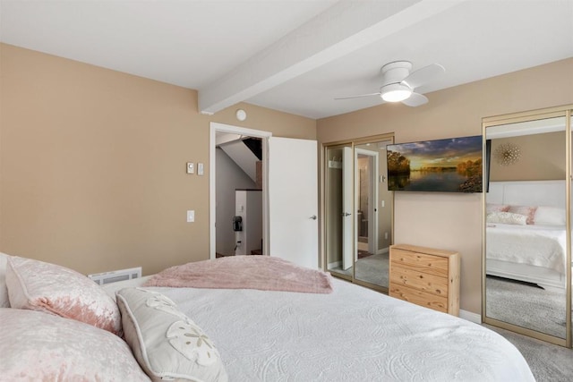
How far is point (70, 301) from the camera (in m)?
0.97
